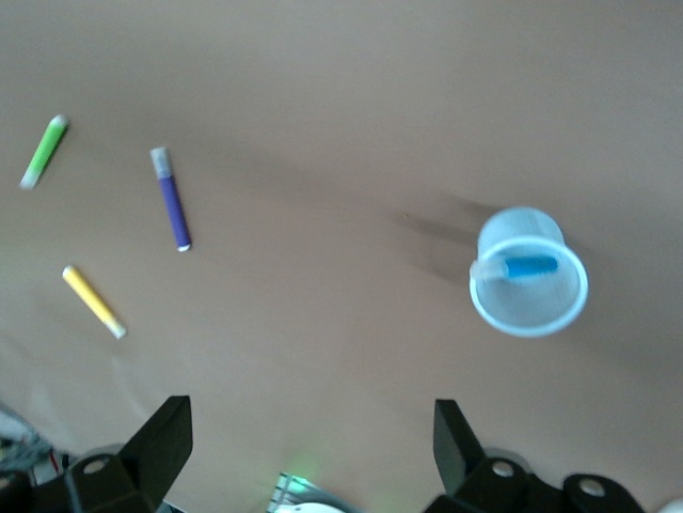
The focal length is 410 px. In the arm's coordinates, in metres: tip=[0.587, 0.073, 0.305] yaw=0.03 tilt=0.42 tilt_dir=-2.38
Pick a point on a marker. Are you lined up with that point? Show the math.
Marker: at (529, 266)
Going straight down, the gripper lands at: (422, 207)
Gap right in the picture: about 0.107 m
Gap up in the picture: about -0.035 m
Picture right, in the arm's axes = (cos(yaw), sin(yaw)) = (cos(0.03), sin(0.03)) = (1.000, 0.030)
Picture up, in the arm's axes = (-sin(yaw), cos(yaw)) = (-0.030, 1.000)
Move = gap right * picture right + gap up * picture up = 0.107 * (1.000, 0.030) + (-0.035) * (-0.030, 1.000) = (0.108, -0.032) m
New position = tip + move = (0.587, 0.073) + (0.108, -0.032) = (0.695, 0.041) m
Length of the move = sqrt(0.108^2 + (-0.032)^2) = 0.113 m
Lined up (within 0.02 m)? 0.113 >= 0.02, so no
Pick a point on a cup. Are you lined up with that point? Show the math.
Cup: at (529, 310)
Going straight down, the gripper lands at: (422, 207)
Gap right in the picture: about 0.112 m
Gap up in the picture: about -0.075 m
Picture right, in the arm's axes = (cos(yaw), sin(yaw)) = (cos(0.03), sin(0.03)) = (1.000, 0.030)
Picture up, in the arm's axes = (-sin(yaw), cos(yaw)) = (-0.030, 1.000)
Move = gap right * picture right + gap up * picture up = 0.112 * (1.000, 0.030) + (-0.075) * (-0.030, 1.000) = (0.114, -0.072) m
New position = tip + move = (0.587, 0.073) + (0.114, -0.072) = (0.701, 0.001) m
Length of the move = sqrt(0.114^2 + (-0.072)^2) = 0.135 m
Lined up (within 0.02 m)? 0.135 >= 0.02, so no
